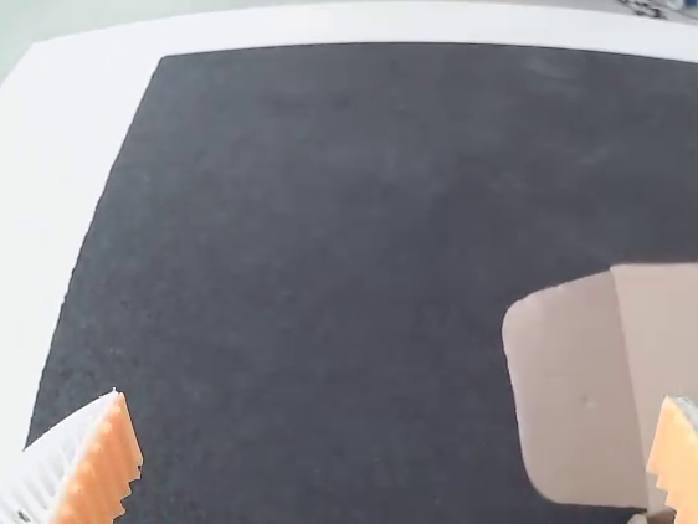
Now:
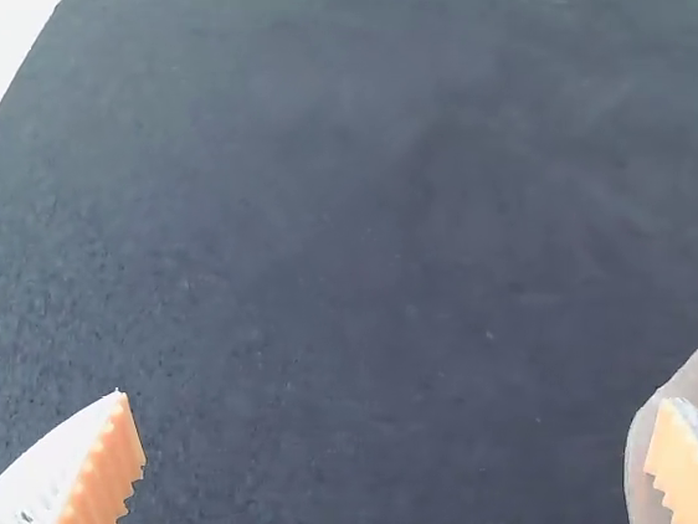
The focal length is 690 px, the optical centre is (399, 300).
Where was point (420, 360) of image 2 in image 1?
[435, 343]
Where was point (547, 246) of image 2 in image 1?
[528, 272]
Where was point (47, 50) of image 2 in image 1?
[153, 114]
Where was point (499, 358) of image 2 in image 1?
[488, 343]
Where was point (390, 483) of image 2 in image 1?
[412, 415]
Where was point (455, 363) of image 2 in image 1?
[458, 345]
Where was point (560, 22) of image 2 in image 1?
[561, 100]
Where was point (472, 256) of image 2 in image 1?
[475, 278]
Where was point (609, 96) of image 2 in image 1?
[591, 161]
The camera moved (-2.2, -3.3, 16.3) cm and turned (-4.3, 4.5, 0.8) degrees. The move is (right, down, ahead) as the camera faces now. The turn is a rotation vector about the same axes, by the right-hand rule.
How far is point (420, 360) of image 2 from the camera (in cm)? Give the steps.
Match in image 1: (435, 343)
Lens distortion: small
With the camera's turn undone = (435, 343) rotated by (4.3, -4.5, -0.8) degrees = (381, 291)
Parallax in y = 291 - 360 = -69 px
Pixels from centre = 291 - 300 = -9 px
Depth = (focal length * move down - pixels from centre * move ahead) / parallax = (690 * (-3.3) - (-9) * 16.3) / (-69) = (-2277 - (-146.7)) / (-69) = -2130.3 / (-69) = 30.9 cm
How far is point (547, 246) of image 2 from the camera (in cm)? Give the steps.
Match in image 1: (528, 272)
Lens distortion: small
With the camera's turn undone = (528, 272) rotated by (4.3, -4.5, -0.8) degrees = (472, 219)
Parallax in x = 472 - 547 = -75 px
Pixels from centre = 472 - 399 = 73 px
Depth = (focal length * move right - pixels from centre * move ahead) / parallax = (690 * (-2.2) - 73 * 16.3) / (-75) = (-1518 - 1189.9) / (-75) = -2707.9 / (-75) = 36.1 cm
